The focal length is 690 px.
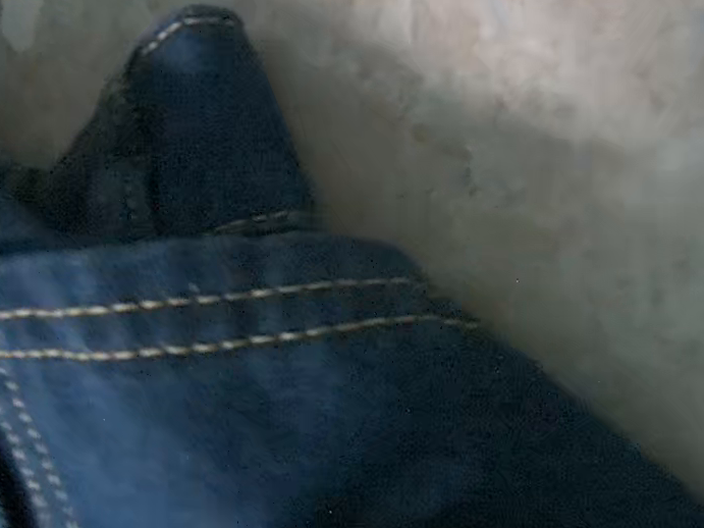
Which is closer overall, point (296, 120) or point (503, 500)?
point (503, 500)

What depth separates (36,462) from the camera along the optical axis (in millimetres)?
112

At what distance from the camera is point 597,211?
0.107m

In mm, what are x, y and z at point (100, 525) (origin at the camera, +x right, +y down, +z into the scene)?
(-41, 39, 109)

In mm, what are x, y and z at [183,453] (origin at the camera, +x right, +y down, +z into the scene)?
(-25, 25, 100)

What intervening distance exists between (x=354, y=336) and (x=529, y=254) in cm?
3.2

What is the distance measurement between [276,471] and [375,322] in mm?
25

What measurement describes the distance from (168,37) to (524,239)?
7.2 cm

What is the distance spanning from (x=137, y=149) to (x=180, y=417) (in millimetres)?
52

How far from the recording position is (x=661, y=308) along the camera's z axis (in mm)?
106

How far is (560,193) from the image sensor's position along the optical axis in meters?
0.109

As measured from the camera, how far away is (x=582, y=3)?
102mm

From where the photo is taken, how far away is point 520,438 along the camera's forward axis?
0.342 feet

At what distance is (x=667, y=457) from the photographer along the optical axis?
111 millimetres

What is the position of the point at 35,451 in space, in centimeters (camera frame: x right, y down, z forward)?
(-5.3, 2.9, 11.2)

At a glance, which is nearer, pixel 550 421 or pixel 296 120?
pixel 550 421

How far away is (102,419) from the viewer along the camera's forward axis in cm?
10.4

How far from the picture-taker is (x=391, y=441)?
0.101 meters

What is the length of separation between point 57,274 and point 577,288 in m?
0.081
